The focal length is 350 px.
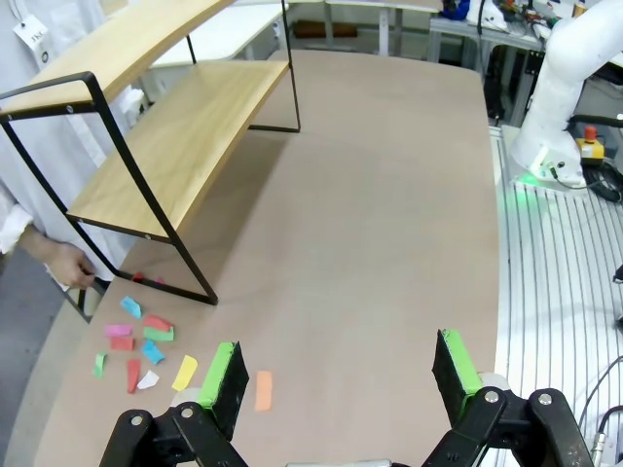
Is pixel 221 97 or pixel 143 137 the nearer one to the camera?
pixel 143 137

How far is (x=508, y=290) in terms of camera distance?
61.5 centimetres

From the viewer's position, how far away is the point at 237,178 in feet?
2.093

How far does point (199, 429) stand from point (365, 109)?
748 millimetres

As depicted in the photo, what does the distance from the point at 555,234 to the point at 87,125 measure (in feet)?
3.298

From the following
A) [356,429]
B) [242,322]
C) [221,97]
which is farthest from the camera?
[221,97]

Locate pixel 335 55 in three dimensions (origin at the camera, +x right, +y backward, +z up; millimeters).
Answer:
(56, -915, 522)

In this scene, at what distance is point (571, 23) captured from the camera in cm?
48.0

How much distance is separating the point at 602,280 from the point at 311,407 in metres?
0.677

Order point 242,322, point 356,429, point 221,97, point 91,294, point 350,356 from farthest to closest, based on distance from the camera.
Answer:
point 91,294 > point 221,97 > point 242,322 > point 350,356 > point 356,429

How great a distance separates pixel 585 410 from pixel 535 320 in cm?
20.5

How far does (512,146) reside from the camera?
2.676ft

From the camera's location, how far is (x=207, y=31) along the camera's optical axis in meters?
1.169

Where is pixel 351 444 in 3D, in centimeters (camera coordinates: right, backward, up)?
(4.2, -36.5, -24.0)

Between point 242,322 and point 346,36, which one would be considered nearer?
point 242,322

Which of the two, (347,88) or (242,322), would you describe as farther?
(347,88)

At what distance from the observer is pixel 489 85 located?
2.083 meters

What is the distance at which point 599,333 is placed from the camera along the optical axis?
529 millimetres

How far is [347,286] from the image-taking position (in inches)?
19.32

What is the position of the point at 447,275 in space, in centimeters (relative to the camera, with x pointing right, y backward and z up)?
(19.1, -48.7, -5.3)

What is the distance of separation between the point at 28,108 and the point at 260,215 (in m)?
0.397

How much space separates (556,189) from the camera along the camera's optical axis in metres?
0.743

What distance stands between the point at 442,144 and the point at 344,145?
197 millimetres
